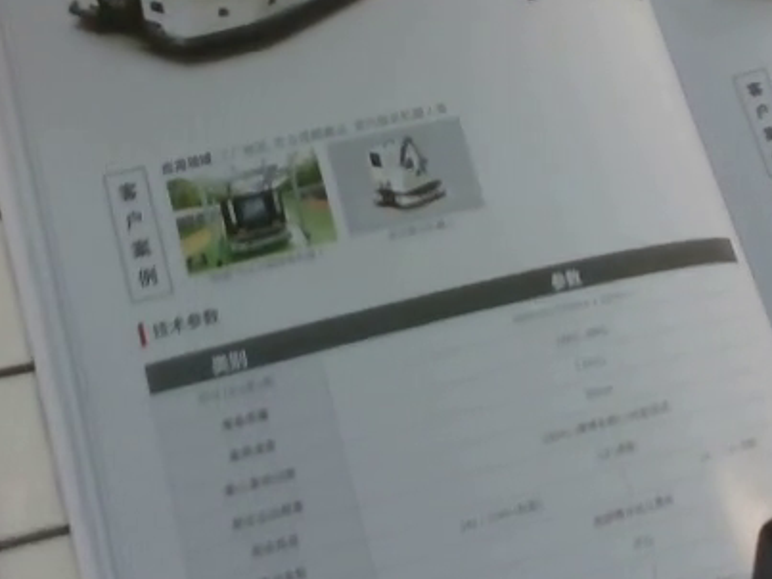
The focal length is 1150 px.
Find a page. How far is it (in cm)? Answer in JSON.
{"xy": [433, 440], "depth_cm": 33.2}
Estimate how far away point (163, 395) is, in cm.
32.1
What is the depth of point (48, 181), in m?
0.333
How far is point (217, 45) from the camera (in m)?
0.354
